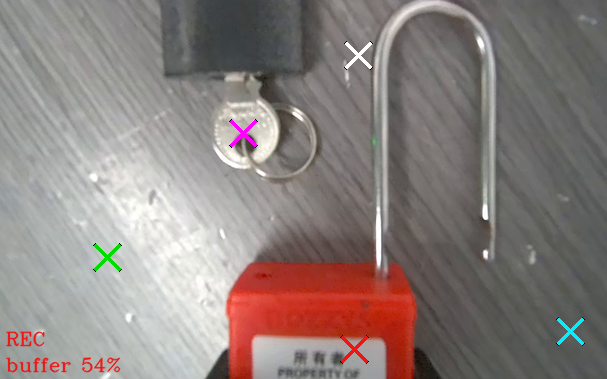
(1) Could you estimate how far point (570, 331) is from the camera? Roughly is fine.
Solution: It's 10 cm away.
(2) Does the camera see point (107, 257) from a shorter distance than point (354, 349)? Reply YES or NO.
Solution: NO.
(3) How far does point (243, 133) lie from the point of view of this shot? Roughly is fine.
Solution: Depth: 9 cm.
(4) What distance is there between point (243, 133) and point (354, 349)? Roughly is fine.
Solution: The distance is about 5 cm.
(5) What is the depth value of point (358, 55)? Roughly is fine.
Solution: It's roughly 9 cm from the lens.
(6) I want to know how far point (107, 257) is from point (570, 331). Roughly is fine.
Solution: About 12 cm apart.
